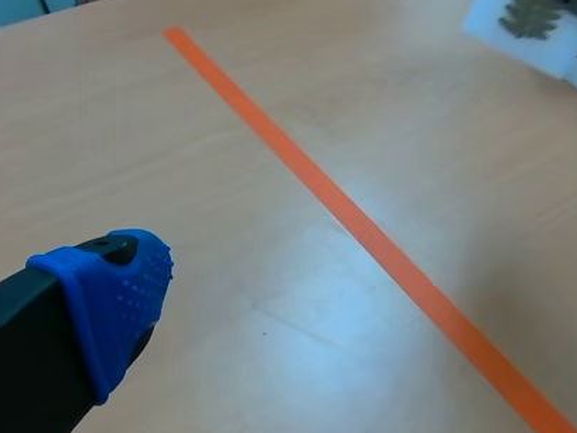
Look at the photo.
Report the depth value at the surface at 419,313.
roughly 34.7 centimeters
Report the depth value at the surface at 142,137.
roughly 46.6 centimeters
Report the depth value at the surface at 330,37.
roughly 55.6 centimeters
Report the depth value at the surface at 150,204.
roughly 41.8 centimeters
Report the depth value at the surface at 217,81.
roughly 51.4 centimeters
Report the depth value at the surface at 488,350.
roughly 32.7 centimeters
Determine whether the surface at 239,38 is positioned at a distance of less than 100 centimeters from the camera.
yes
